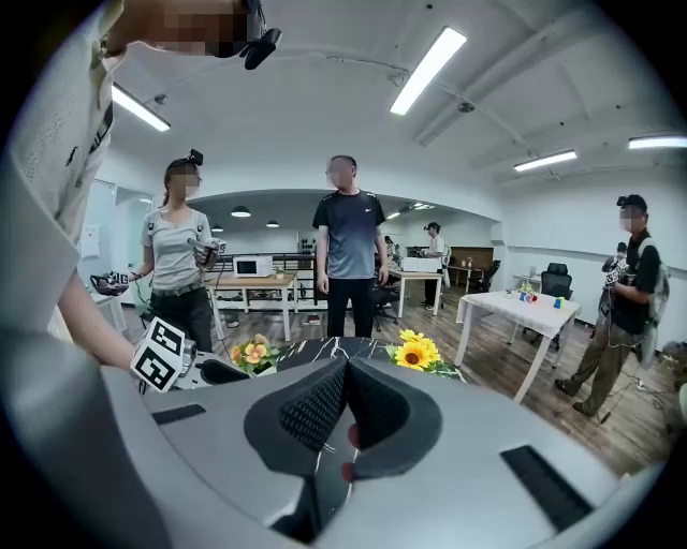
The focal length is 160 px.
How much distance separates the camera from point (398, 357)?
35.9 cm

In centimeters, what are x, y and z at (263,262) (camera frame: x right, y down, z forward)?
(-109.0, -21.4, 196.0)

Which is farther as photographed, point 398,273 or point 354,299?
point 398,273

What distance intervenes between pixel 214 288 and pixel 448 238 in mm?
6971

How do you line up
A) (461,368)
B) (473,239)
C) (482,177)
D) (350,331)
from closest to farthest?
(461,368) < (350,331) < (482,177) < (473,239)

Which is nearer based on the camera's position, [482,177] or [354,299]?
[354,299]

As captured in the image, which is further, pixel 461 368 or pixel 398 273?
pixel 398 273

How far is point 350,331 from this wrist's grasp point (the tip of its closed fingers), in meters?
2.260

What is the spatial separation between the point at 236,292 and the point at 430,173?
16.873 ft

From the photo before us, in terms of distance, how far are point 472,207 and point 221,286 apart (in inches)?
203.26

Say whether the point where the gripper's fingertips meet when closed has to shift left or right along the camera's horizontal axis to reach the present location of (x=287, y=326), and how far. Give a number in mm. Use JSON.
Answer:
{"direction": "left", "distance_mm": 747}

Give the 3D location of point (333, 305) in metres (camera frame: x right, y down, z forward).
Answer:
(-0.117, 0.219, 1.323)

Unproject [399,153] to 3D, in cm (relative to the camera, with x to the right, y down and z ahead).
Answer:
(105.8, -252.8, 271.6)

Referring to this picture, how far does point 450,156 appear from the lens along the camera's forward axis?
2892 mm

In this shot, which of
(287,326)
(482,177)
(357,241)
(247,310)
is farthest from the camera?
(482,177)

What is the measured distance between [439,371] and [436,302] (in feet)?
9.232

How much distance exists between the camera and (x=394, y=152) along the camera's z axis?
2695 mm

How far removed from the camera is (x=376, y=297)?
7.580ft

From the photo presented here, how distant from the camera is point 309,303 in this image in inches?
120.82

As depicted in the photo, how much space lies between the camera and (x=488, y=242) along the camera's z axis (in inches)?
157.85

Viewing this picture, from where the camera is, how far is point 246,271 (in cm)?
193.2

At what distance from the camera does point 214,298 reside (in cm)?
165.4

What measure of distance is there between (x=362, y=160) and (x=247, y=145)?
2.147 m

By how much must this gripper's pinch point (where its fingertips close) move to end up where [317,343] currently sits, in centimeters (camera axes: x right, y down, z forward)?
(-12.3, 22.7, 55.5)

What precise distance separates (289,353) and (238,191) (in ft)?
9.929

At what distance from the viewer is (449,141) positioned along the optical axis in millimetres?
2493

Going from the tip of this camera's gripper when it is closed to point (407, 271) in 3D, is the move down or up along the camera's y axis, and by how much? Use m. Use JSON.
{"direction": "up", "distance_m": 0.178}
